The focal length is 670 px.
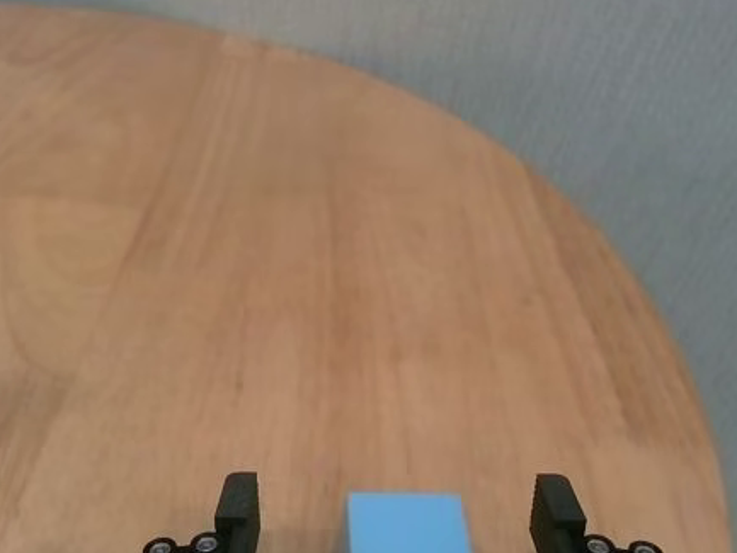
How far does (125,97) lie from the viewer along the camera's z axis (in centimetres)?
38.8

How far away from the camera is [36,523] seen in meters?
0.179

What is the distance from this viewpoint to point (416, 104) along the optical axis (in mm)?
443

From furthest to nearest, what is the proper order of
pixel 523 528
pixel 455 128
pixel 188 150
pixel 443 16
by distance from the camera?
pixel 443 16, pixel 455 128, pixel 188 150, pixel 523 528

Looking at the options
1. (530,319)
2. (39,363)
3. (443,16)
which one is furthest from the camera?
(443,16)

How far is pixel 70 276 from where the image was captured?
10.25 inches

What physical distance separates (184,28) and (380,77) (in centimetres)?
14.5

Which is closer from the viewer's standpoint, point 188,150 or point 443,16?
point 188,150

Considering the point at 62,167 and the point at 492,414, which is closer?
the point at 492,414

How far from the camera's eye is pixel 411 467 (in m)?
0.214

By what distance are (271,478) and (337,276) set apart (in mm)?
106

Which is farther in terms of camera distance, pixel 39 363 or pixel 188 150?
pixel 188 150

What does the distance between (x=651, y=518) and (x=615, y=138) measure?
323 mm

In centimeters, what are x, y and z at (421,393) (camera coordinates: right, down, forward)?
(1.9, 4.2, 24.1)

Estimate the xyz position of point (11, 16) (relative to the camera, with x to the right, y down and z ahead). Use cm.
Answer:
(-24.2, -17.6, 45.5)

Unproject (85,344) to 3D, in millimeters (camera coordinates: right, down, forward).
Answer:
(-100, 24, 234)

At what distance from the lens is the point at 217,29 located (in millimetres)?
496

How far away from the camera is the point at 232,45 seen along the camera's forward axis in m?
0.477

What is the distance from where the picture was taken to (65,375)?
0.727 feet

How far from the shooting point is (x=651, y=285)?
53.2cm

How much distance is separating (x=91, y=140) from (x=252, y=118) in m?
0.092

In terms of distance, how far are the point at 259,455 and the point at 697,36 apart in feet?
1.252

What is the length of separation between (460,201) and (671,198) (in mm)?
218
